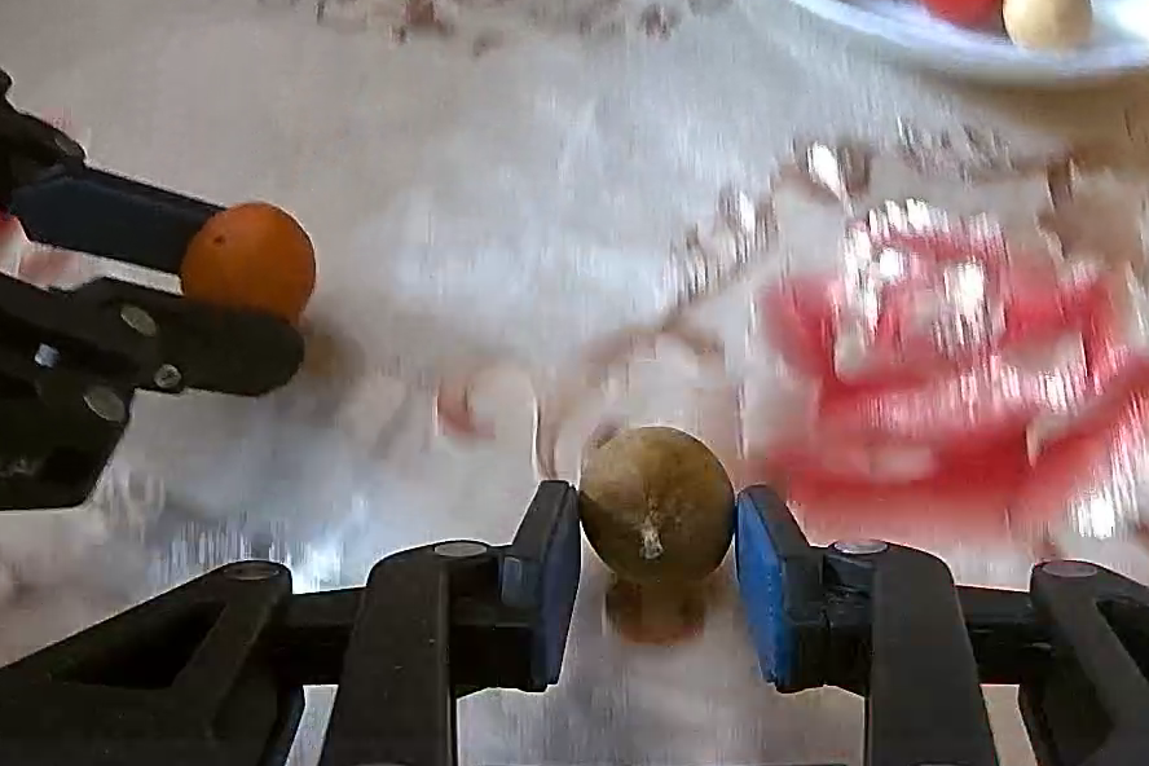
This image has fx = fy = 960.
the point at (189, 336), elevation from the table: 41 mm
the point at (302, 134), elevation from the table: 0 mm
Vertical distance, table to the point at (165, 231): 32 mm
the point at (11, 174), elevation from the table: 64 mm
